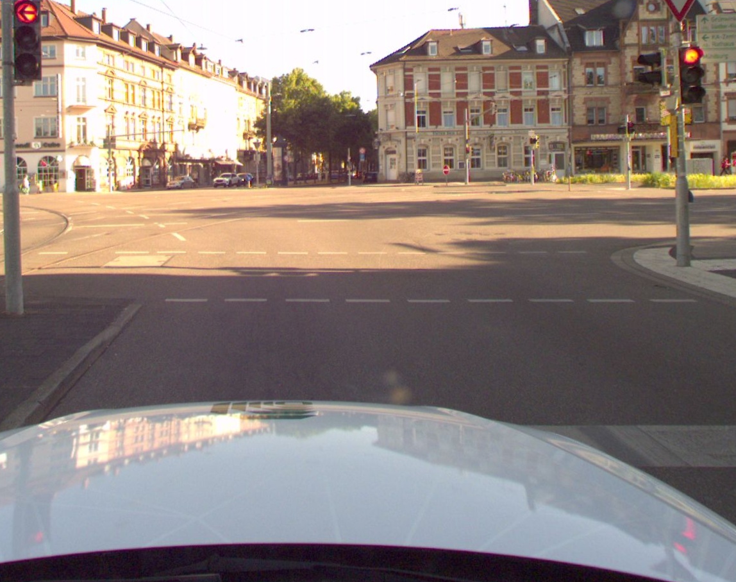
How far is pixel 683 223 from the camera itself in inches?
648

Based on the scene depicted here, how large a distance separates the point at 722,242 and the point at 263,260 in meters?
8.19

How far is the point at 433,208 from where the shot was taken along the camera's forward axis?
21.2 meters

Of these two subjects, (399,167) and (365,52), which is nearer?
(365,52)

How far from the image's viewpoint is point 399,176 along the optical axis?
5844 cm

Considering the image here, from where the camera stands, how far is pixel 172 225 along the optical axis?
1491 cm

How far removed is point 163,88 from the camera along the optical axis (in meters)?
67.7

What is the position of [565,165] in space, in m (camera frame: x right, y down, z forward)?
(17.75, -11.62, 60.78)

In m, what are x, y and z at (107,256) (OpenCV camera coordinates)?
(-4.31, -0.49, 9.77)

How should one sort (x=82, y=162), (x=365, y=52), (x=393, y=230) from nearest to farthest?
(x=393, y=230), (x=365, y=52), (x=82, y=162)

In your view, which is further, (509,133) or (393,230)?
(509,133)

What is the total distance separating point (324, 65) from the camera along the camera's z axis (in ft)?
74.9

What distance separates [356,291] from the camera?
25.1 feet

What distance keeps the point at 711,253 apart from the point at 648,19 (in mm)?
56684

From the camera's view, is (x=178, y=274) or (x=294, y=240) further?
(x=294, y=240)

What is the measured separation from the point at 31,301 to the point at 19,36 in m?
2.87

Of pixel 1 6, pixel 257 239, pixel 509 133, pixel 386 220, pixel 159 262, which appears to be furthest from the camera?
pixel 509 133

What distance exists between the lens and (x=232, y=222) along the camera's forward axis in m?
16.0

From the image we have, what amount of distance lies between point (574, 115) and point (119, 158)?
4387 centimetres

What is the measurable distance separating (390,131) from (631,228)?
44.9m

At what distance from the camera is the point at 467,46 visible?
5838 centimetres

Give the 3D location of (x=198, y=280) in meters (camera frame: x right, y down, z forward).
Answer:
(-2.24, -0.10, 8.00)

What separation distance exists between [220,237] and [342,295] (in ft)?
19.7
